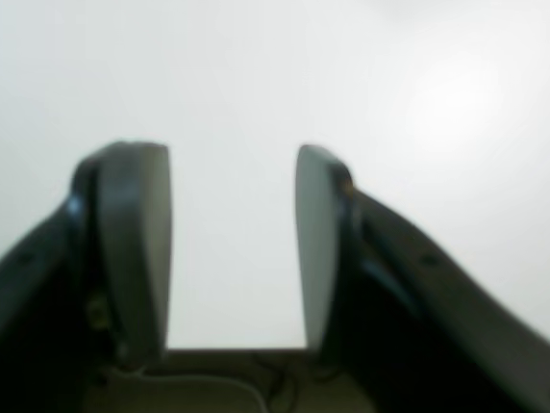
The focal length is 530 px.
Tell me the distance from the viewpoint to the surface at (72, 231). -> 8.2 centimeters
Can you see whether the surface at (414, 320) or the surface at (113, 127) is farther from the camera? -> the surface at (113, 127)
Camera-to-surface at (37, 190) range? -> 18.0 centimeters
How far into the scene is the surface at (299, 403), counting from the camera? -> 96.8 centimeters
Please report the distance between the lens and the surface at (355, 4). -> 21.6 centimeters
